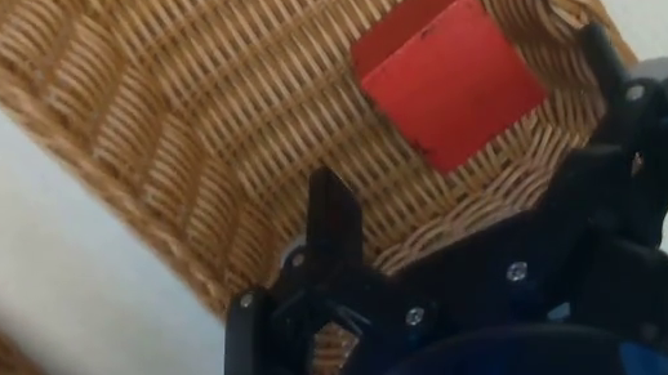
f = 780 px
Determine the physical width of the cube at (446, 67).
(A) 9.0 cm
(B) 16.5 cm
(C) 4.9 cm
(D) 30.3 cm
C
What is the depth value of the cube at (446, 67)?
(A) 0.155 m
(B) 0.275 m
B
